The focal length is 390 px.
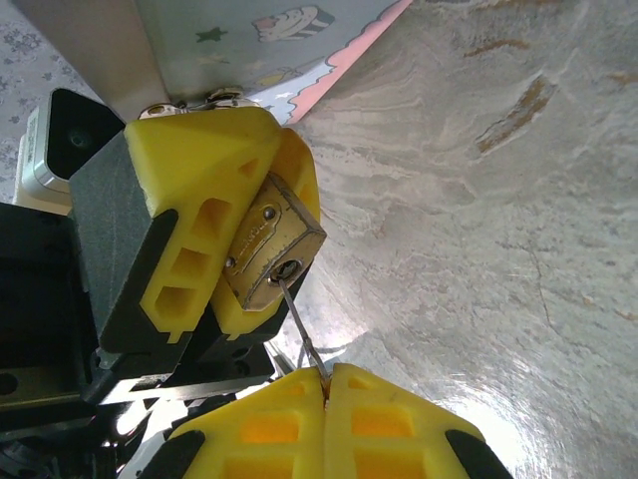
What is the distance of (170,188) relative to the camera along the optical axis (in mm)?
90

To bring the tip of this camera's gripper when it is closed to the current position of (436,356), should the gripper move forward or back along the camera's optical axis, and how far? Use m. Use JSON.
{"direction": "forward", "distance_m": 0.055}

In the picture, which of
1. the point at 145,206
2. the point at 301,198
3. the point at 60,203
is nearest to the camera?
the point at 145,206

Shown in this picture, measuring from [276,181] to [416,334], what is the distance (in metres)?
0.09

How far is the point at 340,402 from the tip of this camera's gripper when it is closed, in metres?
0.02

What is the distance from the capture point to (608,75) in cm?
6.6

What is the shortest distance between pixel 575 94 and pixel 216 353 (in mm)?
116

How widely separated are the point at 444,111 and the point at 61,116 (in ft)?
0.47

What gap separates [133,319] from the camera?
0.311 ft

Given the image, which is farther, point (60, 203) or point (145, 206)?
point (60, 203)

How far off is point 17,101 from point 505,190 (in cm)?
77.7

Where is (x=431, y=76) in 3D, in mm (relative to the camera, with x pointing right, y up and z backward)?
(30, 45, -106)

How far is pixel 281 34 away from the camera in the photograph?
91mm

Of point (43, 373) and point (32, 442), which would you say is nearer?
point (43, 373)

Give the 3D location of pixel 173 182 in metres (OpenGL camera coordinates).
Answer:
(-0.034, 0.014, -0.091)

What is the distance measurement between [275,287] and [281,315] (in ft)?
0.10

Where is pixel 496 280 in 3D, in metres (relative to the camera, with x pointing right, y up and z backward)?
(0.048, -0.011, -0.106)

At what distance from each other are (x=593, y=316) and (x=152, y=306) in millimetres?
101

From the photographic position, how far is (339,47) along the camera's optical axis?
0.349 ft

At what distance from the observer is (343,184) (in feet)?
0.59

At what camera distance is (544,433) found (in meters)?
0.10

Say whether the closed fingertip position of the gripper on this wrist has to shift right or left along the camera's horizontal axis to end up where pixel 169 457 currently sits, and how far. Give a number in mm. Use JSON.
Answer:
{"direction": "left", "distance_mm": 23}

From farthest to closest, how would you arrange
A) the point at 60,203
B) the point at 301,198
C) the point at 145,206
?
1. the point at 60,203
2. the point at 301,198
3. the point at 145,206

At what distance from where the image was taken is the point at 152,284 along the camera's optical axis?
0.09 m

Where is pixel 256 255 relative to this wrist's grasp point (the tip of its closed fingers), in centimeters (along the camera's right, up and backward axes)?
(-1.8, 3.1, -0.8)

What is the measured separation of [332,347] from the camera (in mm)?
281

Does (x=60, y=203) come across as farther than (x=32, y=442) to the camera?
Yes
